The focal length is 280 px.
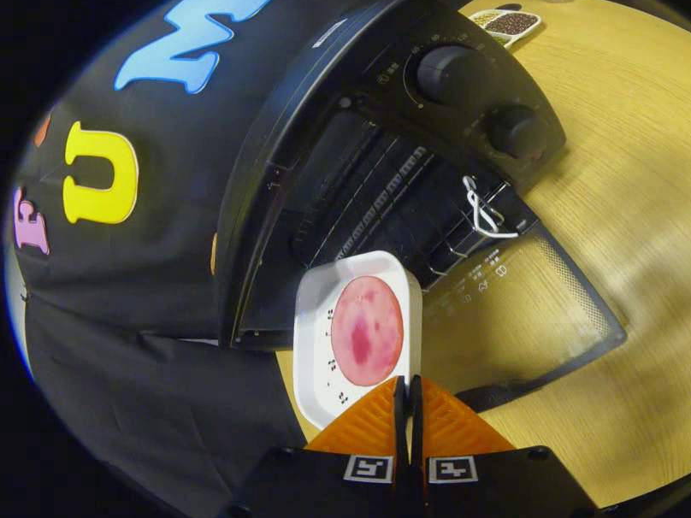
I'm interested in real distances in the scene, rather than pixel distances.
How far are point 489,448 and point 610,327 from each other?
12.6cm

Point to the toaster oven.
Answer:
(341, 167)

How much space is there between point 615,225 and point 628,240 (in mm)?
17

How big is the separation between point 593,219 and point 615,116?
11.8 centimetres

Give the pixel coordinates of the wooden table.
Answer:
(675, 210)

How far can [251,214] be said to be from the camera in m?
0.150

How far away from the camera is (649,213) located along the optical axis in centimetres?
9.2

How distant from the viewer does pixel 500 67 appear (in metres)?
0.089

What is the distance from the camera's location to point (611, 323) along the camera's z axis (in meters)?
0.105

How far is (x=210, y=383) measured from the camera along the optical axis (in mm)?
603

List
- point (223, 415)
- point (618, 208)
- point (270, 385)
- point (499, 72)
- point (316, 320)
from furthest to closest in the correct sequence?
point (270, 385) > point (223, 415) > point (316, 320) > point (618, 208) > point (499, 72)

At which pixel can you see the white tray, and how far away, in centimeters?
(315, 356), 23.5 centimeters

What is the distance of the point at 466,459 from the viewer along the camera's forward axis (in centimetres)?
5.3

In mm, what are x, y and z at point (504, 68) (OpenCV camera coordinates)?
(71, -117, 90)

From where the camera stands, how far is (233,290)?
0.192m

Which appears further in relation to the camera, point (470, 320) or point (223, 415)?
point (223, 415)

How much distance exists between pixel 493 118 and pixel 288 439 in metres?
0.788

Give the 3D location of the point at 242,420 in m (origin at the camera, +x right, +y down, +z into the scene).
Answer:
(-0.304, 0.459, 0.551)

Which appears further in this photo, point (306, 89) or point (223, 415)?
point (223, 415)

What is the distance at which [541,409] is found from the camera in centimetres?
13.3
